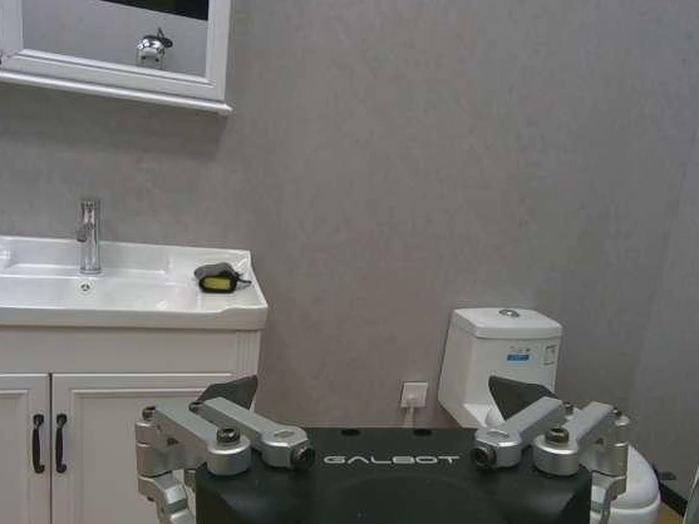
Question: From the camera, how far is pixel x=234, y=201 (metres)?
Answer: 1.37 metres

Question: Tell me the distance between pixel x=291, y=133 and pixel x=234, y=201. Use metres.
Answer: 0.25 metres

Question: How far back from the lens is pixel x=326, y=10 (metres)?
Answer: 1.34 metres

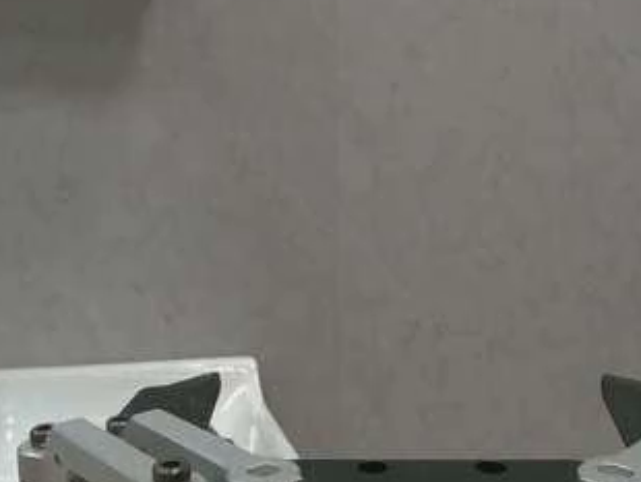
Question: From the camera, how far is pixel x=414, y=249 (metres)?
Answer: 0.81 metres

Question: Tell me the distance between pixel x=87, y=131 and pixel x=387, y=371. Use metres.
Answer: 0.37 metres

Question: How far back from the lens is pixel x=58, y=214 (metres)?
Answer: 0.73 metres

